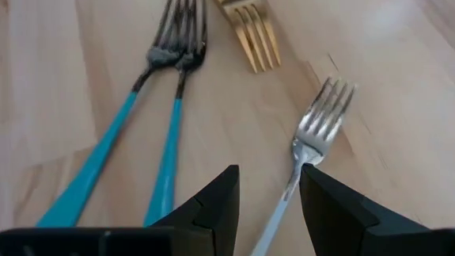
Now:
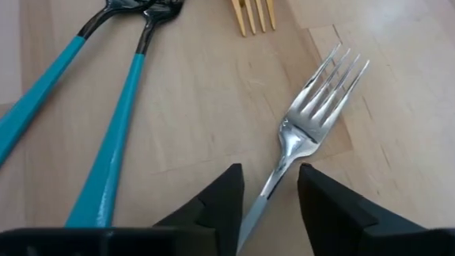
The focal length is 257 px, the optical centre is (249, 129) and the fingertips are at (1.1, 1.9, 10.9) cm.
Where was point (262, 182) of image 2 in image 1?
[282, 190]
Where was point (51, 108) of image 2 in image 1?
[118, 150]
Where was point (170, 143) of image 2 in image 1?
[208, 166]
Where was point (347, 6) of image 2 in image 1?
[338, 38]
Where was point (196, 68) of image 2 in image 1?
[221, 104]
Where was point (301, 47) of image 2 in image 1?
[303, 77]
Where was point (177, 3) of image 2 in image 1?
[200, 54]
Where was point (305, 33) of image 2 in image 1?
[305, 64]
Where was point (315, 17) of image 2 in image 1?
[312, 50]
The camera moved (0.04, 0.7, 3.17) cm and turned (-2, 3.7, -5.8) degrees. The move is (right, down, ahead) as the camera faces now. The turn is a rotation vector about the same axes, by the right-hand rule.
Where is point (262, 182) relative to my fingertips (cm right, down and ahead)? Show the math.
Match in image 1: (282, 190)
Lens distortion: small
Without the rotation = (282, 190) rotated by (2, -3.7, 5.8) degrees = (259, 182)
Disparity in x = 259 - 262 = -3 px, too small to triangulate
Depth by eye ≈ 11.0 cm
Right of the camera = (x - centre x) · depth / focal length = (262 - 249) · 11.0 / 257 = 0.6 cm
Down from the camera = (y - centre y) · depth / focal length = (182 - 129) · 11.0 / 257 = 2.3 cm
From the fingertips = (right, down, depth) - fingertips = (0.6, 2.3, 11.0) - (1.1, 1.9, 10.9) = (-0.5, 0.4, 0.1) cm
Between the fingers? yes
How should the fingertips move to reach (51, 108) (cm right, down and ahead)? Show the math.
Match in image 1: (118, 150)
Lens distortion: small
Without the rotation = (118, 150) rotated by (2, -3.7, 5.8) degrees = (96, 127)
Disparity in x = 96 - 51 = 45 px
Pixels from centre = 96 - 249 = -153 px
Depth = (focal length · move right - pixels from centre · move ahead) / disparity = (257 · 0.04 - (-153) · 3.17) / 45 = (10.28 - (-485.01)) / 45 = 495.29 / 45 = 11.0 cm
Right of the camera = (x - centre x) · depth / focal length = (51 - 249) · 11.0 / 257 = -8.5 cm
Down from the camera = (y - centre y) · depth / focal length = (108 - 129) · 11.0 / 257 = -0.9 cm
From the fingertips = (right, down, depth) - fingertips = (-8.5, -0.9, 11.0) - (1.1, 1.9, 10.9) = (-9.6, -2.8, 0.1) cm
Between the fingers? no
